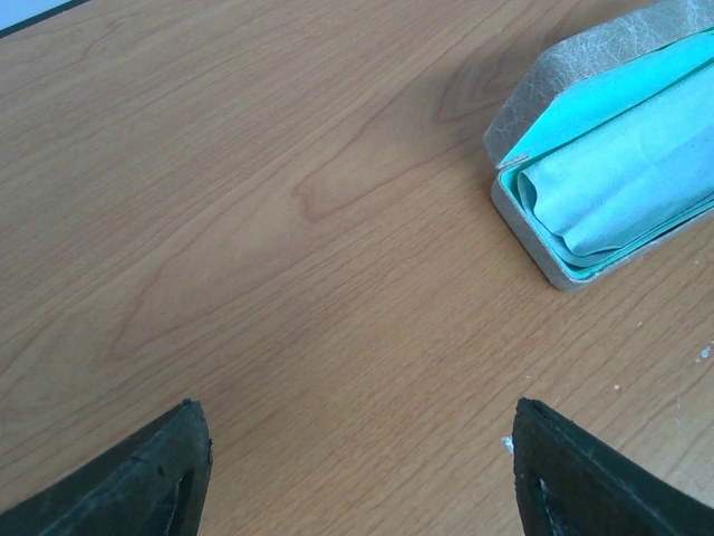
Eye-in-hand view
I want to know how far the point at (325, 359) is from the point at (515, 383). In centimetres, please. 8.2 centimetres
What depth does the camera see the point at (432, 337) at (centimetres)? 19.3 centimetres
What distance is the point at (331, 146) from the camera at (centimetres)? 23.0 centimetres
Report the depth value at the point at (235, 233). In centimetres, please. 21.0 centimetres
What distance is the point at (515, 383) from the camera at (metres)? 0.186 metres
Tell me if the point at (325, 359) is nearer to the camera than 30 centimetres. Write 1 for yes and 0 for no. 1
